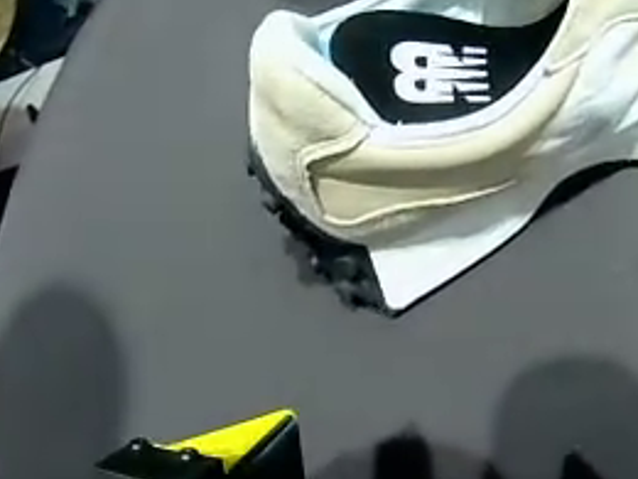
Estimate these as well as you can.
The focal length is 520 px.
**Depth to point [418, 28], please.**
18 centimeters

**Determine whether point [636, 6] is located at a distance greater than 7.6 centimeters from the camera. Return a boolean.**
true

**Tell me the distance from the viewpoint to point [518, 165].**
17 centimeters

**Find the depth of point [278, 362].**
23 centimeters

